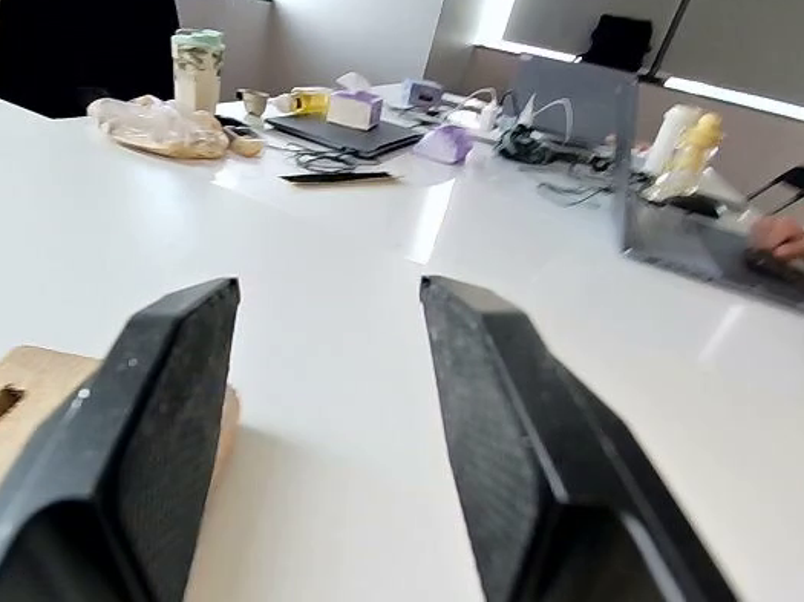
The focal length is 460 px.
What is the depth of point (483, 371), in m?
0.07
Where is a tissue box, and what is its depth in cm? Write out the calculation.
Position in the image: (357, 111)
Edge pixels: (329, 103), (380, 114)
Size in the image = sqrt((380 - 329)^2 + (114 - 103)^2) = 52 px
Actual size ≈ 9.9 cm
Depth = focal length * actual size / size in the image = 460 * 9.9 / 52 = 87.6 cm
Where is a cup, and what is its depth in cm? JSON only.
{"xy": [254, 100], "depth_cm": 85.2}
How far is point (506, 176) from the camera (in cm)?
79.8
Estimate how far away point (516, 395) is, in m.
0.06
